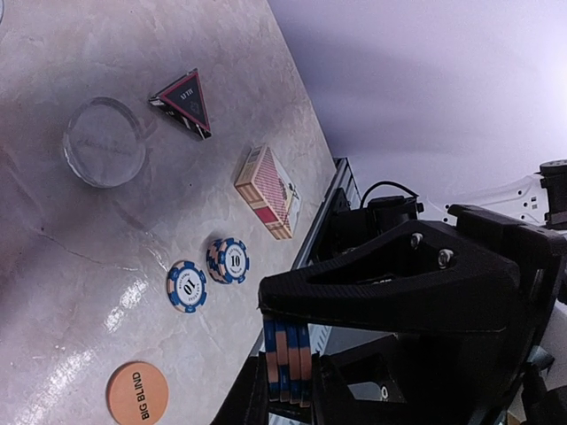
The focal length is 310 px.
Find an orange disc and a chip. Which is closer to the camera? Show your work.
Orange disc: pixel (136, 391), depth ≈ 16.5 cm
Chip: pixel (186, 279), depth ≈ 22.6 cm
Depths: 16.5 < 22.6
Closer to the camera: orange disc
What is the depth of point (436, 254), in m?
0.10
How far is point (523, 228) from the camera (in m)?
0.09
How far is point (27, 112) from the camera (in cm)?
13.2
